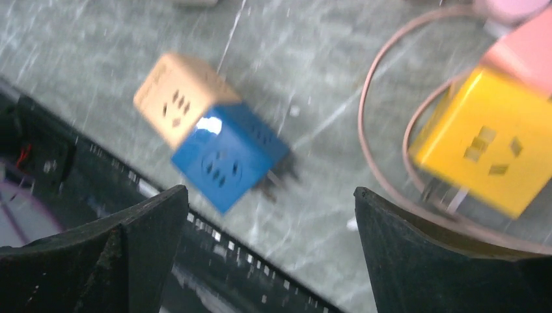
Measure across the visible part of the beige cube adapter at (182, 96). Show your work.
True size ≈ 5.4 cm
Edges: (155, 65), (201, 117)
Apparent size = √((201 − 155)² + (117 − 65)²) = 69 px
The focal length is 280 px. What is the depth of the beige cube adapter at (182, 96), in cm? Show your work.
Distance = focal length × true size ÷ apparent size = 280 × 5.4 ÷ 69 = 21.9 cm
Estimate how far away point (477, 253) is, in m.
0.061
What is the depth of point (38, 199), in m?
0.368
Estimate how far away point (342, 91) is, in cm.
22.7
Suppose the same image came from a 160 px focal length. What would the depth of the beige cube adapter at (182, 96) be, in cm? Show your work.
Distance = focal length × true size ÷ apparent size = 160 × 5.4 ÷ 69 = 12.5 cm
